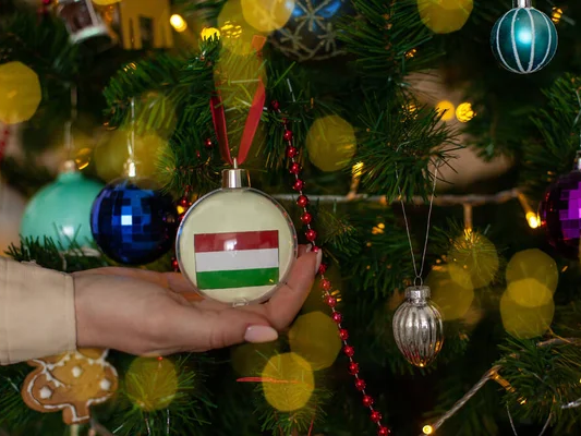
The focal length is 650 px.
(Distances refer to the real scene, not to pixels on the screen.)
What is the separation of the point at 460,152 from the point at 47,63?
2.23 ft

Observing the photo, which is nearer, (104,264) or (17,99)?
(104,264)

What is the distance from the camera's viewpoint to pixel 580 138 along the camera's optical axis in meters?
0.68

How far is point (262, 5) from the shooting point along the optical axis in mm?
637

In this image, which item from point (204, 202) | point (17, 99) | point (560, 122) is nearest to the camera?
point (204, 202)

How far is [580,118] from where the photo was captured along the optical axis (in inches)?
26.5

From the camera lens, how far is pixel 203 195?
612 mm

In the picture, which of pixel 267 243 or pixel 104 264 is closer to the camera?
pixel 267 243

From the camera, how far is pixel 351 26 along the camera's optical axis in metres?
0.61

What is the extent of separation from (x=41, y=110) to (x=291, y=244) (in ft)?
1.82

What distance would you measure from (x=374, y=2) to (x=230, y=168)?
0.65 feet

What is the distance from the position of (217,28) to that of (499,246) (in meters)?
0.38

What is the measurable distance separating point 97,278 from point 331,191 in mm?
335

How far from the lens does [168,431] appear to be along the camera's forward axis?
1.94 ft

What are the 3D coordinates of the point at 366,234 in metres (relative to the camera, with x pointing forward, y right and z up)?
(0.69, 0.08, -0.02)

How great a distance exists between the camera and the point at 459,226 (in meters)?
0.71

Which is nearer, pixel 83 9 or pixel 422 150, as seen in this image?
pixel 422 150

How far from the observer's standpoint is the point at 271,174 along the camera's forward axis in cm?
74

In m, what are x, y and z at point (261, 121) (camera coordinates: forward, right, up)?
(0.63, -0.03, 0.09)

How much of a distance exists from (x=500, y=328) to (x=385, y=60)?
36 centimetres

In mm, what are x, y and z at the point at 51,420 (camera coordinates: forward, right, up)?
(774, -285, -241)

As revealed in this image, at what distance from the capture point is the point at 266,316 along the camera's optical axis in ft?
1.85

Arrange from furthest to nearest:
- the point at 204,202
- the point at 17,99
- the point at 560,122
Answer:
the point at 17,99 > the point at 560,122 > the point at 204,202
